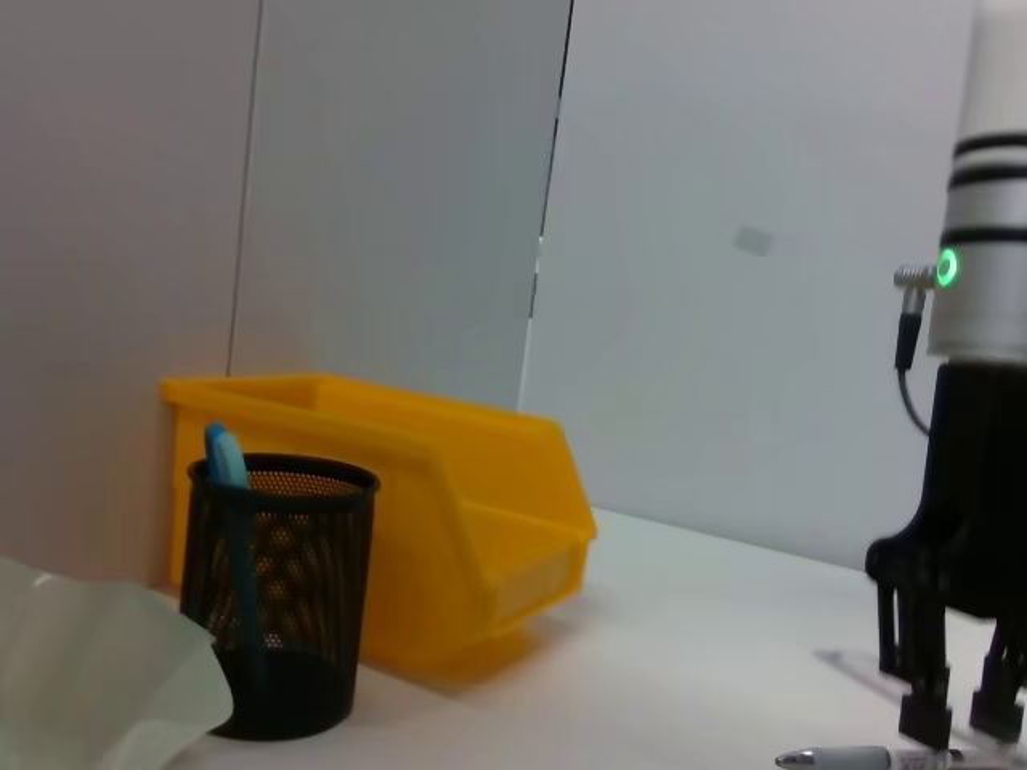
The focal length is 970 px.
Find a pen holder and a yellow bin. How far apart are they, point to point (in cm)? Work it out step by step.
Pen holder: pixel (280, 616), depth ≈ 41.0 cm
Yellow bin: pixel (458, 520), depth ≈ 46.5 cm
Difference across the image ≈ 7.9 cm
Depth difference = 46.5 - 41.0 = 5.5 cm
Total distance = √(difference across the image² + depth difference²) = √(7.9² + 5.5²) = 9.6 cm
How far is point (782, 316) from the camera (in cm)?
85.7
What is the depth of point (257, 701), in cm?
40.8
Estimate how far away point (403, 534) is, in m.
0.483
